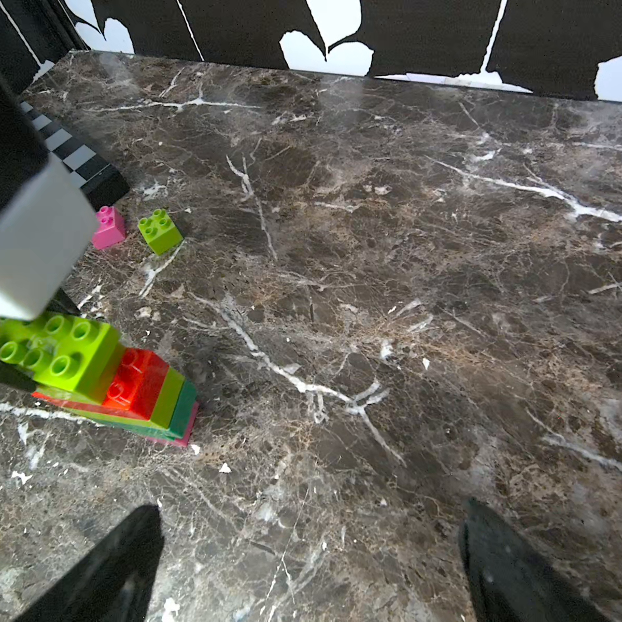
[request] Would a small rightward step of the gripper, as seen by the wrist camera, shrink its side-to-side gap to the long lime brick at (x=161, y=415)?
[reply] No.
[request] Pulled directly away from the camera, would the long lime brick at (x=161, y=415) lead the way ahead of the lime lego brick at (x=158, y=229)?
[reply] No.
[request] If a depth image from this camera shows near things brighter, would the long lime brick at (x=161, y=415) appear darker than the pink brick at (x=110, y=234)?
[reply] No.
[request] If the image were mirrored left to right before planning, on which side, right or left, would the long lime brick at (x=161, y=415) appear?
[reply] Right.
